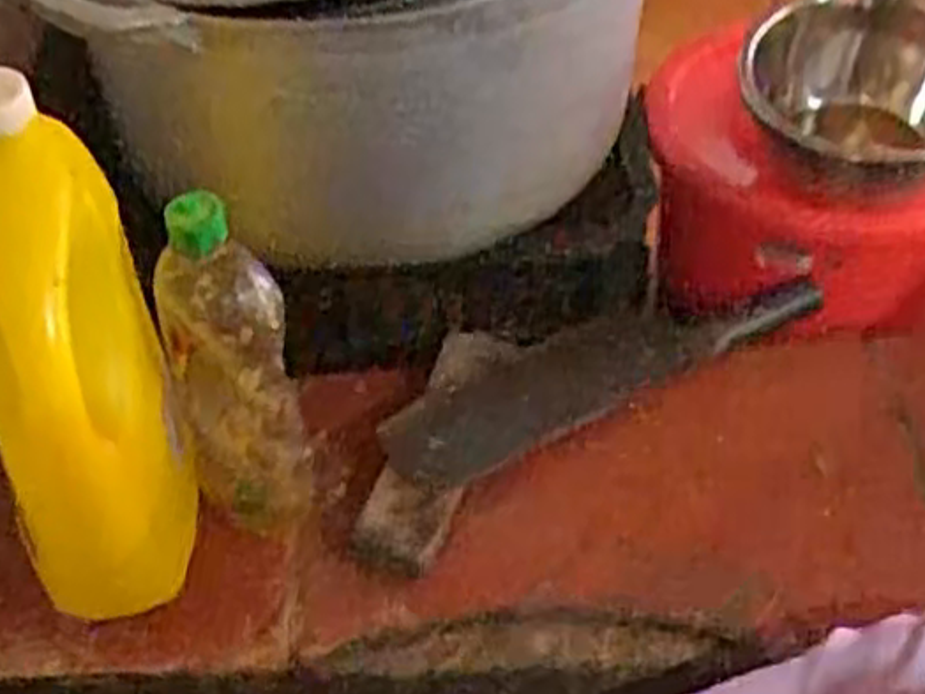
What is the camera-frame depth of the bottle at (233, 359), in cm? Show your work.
Edge pixels: (199, 190), (266, 530)
True span across the view ≈ 20.1 cm
Span in the image = √((266 − 199)² + (530 − 190)²) = 347 px
Focal length ≈ 1270 px
Depth = focal length × true span / span in the image = 1270 × 20.1 / 347 = 73.6 cm
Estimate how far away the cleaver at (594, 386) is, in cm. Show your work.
Edge pixels: (404, 476), (807, 277)
True span across the view ≈ 32.4 cm
Span in the image = √((807 − 404)² + (476 − 277)²) = 449 px
Depth = focal length × true span / span in the image = 1270 × 32.4 / 449 = 91.6 cm
